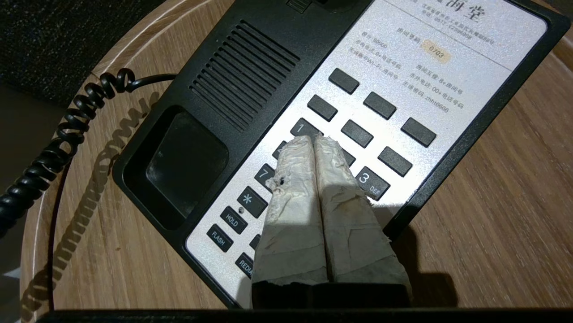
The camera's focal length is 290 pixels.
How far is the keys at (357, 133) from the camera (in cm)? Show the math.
Physical size ≈ 1.5 cm
Opposite edges: (344, 124), (369, 142)
Size in the image = sqrt((369 - 344)^2 + (142 - 124)^2) = 31 px
Distance from the camera = focal length * physical size / size in the image = 290 * 1.5 / 31 = 14.0 cm
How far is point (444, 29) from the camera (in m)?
0.140
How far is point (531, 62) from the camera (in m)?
0.128
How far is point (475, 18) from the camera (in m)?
0.138
